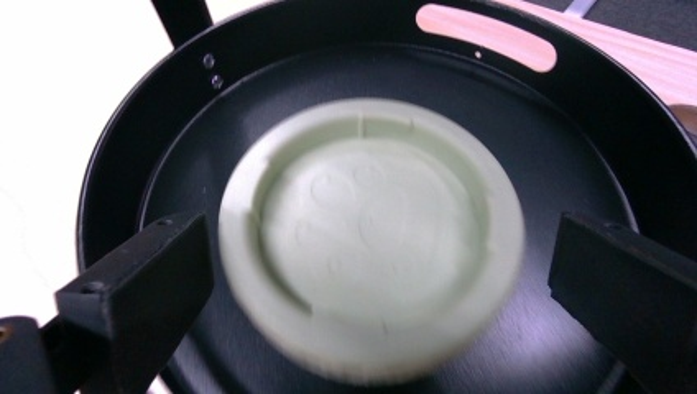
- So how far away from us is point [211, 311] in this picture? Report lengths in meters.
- 0.151 m
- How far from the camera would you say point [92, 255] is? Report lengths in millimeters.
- 127 mm
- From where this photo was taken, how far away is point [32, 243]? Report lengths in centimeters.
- 17.2 cm
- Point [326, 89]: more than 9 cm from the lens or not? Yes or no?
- yes
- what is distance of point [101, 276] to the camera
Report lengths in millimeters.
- 60 mm
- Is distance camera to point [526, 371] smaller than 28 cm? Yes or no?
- yes
